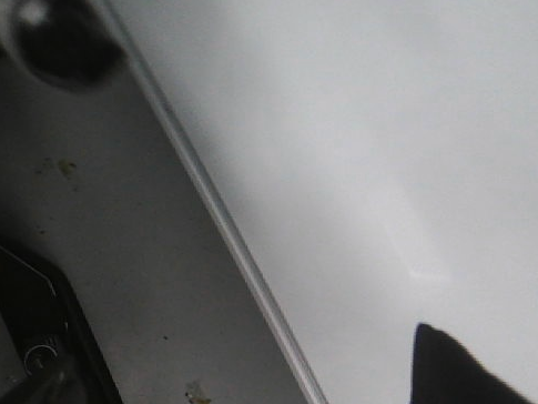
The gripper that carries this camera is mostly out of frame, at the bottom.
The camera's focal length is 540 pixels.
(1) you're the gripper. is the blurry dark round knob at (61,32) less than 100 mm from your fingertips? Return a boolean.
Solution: True
